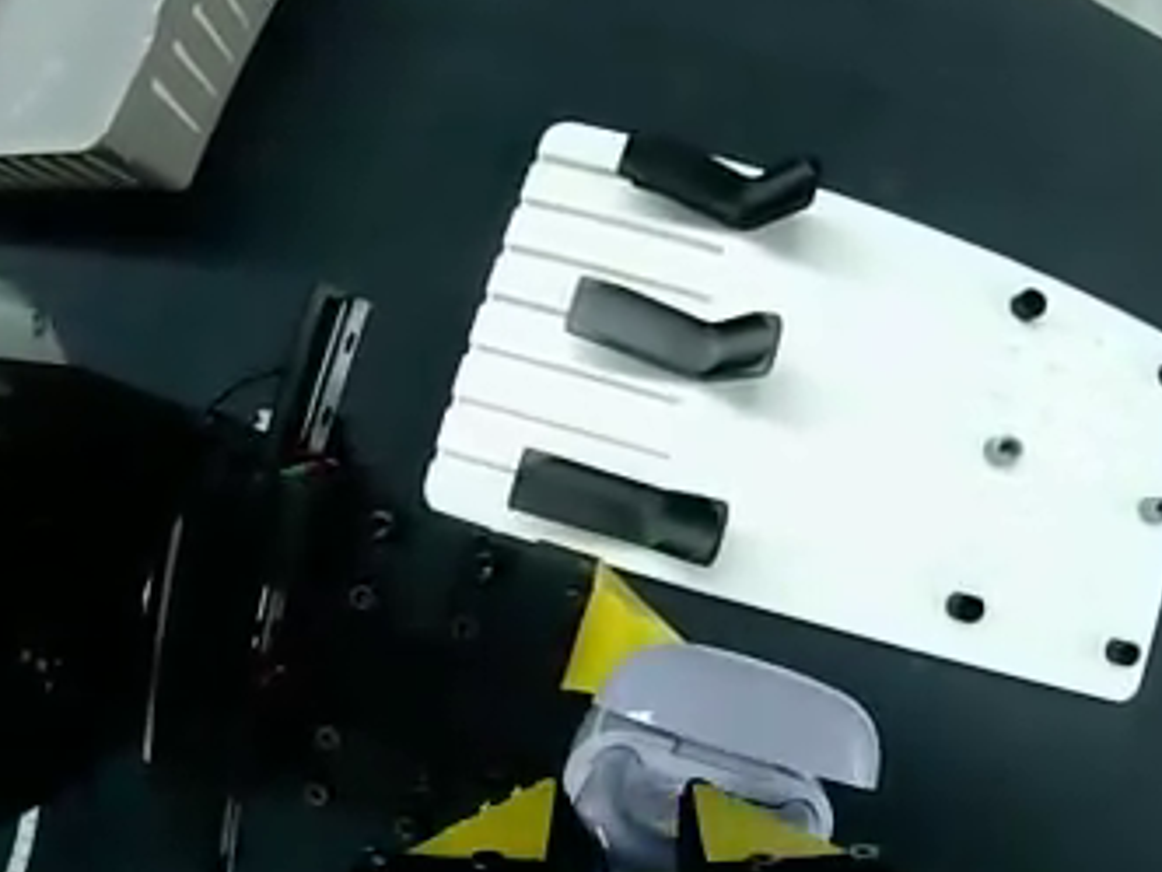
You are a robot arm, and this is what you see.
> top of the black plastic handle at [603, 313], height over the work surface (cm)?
4.5 cm
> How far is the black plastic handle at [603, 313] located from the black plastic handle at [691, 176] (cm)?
6.0 cm
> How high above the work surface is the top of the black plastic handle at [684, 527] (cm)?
4.6 cm
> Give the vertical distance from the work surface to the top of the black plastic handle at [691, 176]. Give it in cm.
4.2 cm
